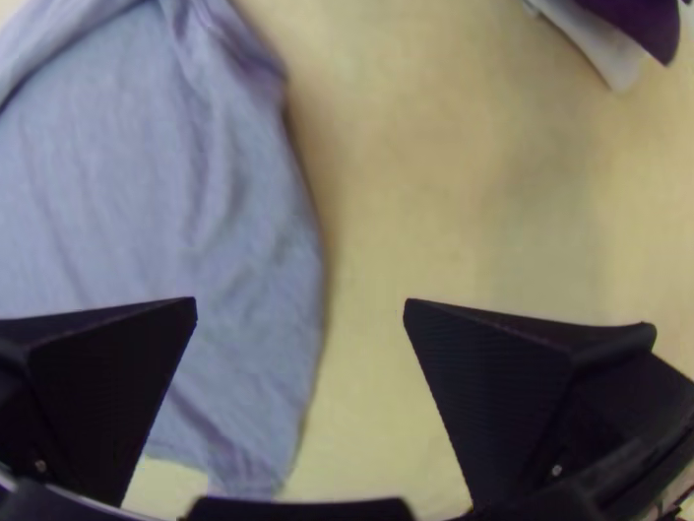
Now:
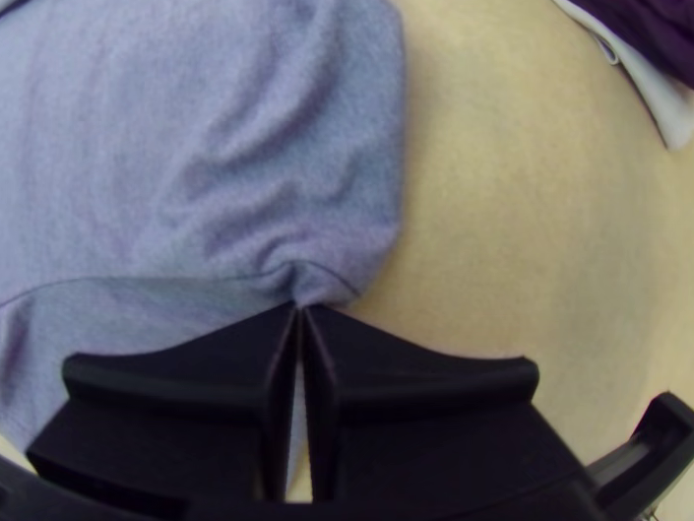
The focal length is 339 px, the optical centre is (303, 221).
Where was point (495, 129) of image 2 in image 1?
[397, 149]
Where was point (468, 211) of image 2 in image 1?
[382, 227]
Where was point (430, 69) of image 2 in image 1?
[329, 112]
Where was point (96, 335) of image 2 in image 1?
hidden
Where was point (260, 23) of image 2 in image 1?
[184, 119]
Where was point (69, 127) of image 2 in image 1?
[89, 235]
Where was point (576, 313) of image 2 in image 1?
[505, 279]
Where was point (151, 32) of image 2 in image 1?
[110, 147]
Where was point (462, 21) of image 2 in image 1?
[351, 42]
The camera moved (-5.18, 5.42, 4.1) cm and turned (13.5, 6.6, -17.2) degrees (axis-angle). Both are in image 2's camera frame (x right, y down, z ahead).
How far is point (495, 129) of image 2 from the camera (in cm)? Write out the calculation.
Same point in image 1: (397, 149)
Lens distortion: too large to triangulate
Depth by eye ~ 12.4 cm
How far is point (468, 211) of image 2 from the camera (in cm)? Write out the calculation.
Same point in image 1: (382, 227)
Lens distortion: too large to triangulate
Depth by eye ~ 12.1 cm
